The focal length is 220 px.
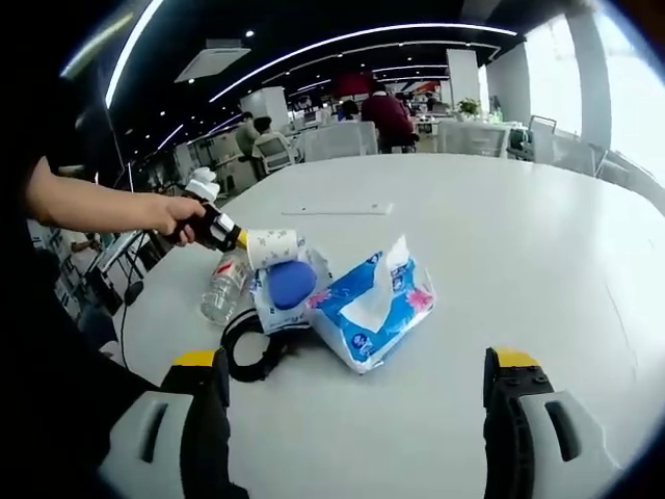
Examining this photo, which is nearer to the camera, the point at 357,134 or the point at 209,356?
the point at 209,356

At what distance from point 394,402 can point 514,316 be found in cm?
19.1

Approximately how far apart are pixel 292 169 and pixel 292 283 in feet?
3.072

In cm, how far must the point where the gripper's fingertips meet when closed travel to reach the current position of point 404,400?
11.9

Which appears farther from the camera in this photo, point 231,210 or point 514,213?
point 231,210

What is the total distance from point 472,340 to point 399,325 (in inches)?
3.70

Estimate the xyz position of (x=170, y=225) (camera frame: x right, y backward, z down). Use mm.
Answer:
(-286, -262, -45)

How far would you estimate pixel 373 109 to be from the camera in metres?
2.084

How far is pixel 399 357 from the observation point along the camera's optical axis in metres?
0.226

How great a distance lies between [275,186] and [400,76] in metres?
5.523

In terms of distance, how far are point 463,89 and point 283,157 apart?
4.250 meters

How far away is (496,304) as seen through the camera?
24.7cm

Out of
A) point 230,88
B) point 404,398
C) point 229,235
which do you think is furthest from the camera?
point 230,88

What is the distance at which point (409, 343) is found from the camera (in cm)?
23.7

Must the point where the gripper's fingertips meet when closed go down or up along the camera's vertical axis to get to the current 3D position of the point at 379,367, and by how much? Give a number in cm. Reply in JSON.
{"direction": "down", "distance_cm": 7.3}

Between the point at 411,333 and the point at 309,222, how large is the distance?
1.221 ft

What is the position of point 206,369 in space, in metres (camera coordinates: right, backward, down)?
(-0.060, -0.068, 0.049)

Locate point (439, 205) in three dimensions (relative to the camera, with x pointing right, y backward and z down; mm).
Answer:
(214, -489, -115)

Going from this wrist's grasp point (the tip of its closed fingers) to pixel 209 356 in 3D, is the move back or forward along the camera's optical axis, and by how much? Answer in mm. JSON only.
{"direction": "back", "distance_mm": 50}

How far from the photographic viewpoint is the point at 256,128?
2.407 meters

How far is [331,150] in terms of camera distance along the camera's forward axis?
4.055ft

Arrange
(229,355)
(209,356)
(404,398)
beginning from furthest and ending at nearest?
(229,355)
(404,398)
(209,356)

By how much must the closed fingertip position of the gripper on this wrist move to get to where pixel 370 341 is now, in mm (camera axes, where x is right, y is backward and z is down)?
(10, -82, 34)

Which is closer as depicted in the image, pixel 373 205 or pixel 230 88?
pixel 373 205

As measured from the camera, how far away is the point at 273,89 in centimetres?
419.5

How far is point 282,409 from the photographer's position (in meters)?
0.192

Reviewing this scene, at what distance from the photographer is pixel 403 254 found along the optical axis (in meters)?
0.255
